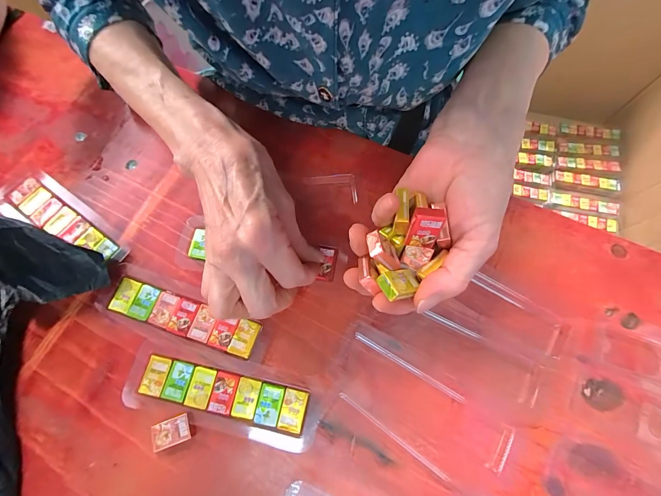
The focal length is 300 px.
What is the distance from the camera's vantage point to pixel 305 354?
0.743ft

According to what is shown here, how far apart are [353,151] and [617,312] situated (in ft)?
0.821

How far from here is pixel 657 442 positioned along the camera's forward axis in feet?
0.678

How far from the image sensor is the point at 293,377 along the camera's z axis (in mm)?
220

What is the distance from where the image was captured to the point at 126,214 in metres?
0.264

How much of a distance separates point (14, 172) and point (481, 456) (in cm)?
45.9

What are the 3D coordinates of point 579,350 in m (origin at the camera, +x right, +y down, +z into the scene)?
(0.184, 0.076, 0.224)

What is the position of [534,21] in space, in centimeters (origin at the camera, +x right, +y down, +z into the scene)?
(14.8, -16.5, 21.9)

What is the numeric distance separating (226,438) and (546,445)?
221 millimetres

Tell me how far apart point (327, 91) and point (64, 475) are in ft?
1.051

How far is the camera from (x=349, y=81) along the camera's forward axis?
211 millimetres

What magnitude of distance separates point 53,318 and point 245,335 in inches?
6.19

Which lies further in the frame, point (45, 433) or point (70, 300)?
point (70, 300)

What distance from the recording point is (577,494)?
19.8 centimetres

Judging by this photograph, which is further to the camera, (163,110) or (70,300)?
(70,300)

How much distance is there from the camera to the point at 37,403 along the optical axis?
21.7 cm

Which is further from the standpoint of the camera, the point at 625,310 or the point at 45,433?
the point at 625,310

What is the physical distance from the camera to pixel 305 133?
0.295 m

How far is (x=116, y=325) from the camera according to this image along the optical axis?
233 millimetres

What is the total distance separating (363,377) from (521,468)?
4.63 inches

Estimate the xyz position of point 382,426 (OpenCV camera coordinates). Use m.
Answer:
(0.036, 0.125, 0.211)
